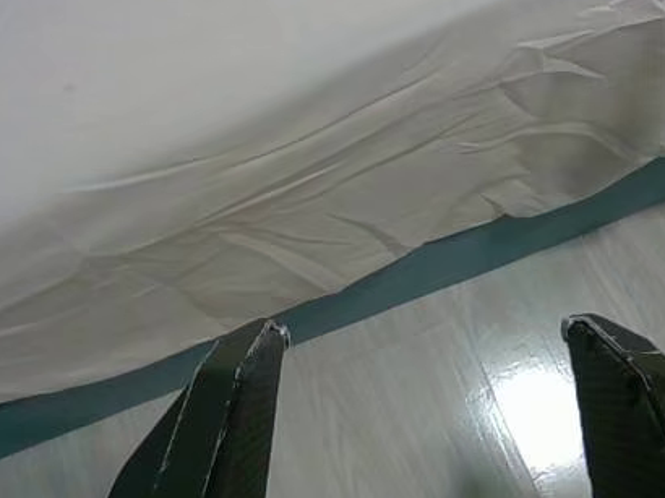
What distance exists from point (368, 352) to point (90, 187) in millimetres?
437

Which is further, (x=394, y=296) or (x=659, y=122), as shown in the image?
(x=394, y=296)

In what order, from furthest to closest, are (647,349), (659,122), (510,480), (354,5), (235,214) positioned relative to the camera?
(510,480) → (659,122) → (235,214) → (354,5) → (647,349)

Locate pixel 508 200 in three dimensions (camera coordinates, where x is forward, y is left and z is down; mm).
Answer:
(497, -135, -37)

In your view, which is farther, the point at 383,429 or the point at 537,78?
the point at 383,429

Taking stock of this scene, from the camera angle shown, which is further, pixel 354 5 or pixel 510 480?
pixel 510 480

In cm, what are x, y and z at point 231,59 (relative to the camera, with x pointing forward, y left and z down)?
(35.2, 5.2, -9.9)

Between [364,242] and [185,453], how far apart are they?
0.369m

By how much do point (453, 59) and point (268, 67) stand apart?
0.096m

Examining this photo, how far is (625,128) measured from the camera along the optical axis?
1.419 feet

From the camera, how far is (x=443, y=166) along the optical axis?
0.400m

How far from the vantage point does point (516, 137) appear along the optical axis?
40.6 centimetres

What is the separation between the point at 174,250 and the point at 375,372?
380mm

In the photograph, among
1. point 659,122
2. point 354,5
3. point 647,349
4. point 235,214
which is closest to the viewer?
point 647,349

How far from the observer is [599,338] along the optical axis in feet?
0.322

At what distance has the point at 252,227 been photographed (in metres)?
0.398

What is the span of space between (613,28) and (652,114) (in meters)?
0.099

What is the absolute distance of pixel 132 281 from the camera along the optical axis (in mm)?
413

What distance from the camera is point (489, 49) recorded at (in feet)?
1.115

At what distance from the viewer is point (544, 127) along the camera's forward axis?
0.409 m

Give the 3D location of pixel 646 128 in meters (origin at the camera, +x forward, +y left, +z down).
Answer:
(0.434, -0.213, -0.082)

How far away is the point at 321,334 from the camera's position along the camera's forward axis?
74.1cm

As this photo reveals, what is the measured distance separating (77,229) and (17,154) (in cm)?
5.0
